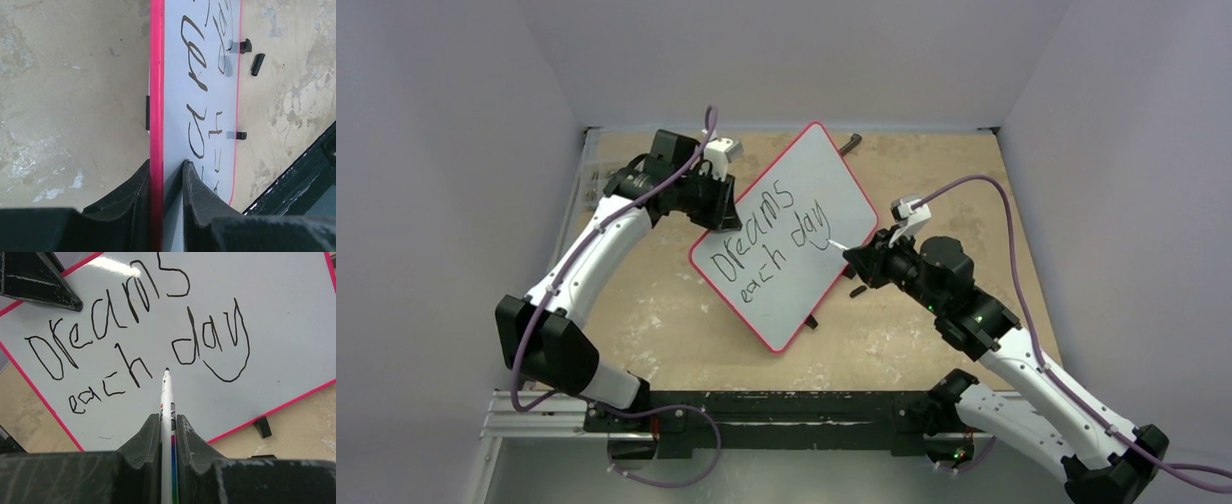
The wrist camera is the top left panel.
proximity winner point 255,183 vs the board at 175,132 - the board at 175,132
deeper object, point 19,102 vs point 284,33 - point 284,33
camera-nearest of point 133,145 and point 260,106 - point 133,145
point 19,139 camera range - 30.3 centimetres
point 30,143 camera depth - 30.8 centimetres
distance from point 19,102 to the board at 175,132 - 26.4 centimetres
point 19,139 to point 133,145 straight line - 14.8 centimetres
